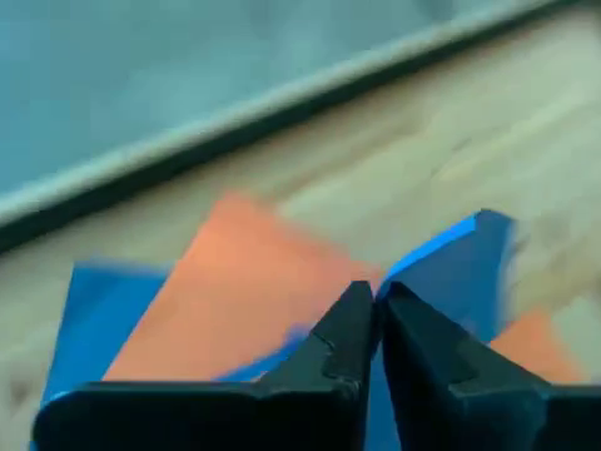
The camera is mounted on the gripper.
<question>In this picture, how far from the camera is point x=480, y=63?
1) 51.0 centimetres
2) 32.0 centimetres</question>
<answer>1</answer>
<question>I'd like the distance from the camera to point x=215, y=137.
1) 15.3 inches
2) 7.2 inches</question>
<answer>1</answer>
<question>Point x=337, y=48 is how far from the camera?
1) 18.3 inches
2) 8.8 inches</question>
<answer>1</answer>
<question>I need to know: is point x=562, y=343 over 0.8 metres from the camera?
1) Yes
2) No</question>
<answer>2</answer>
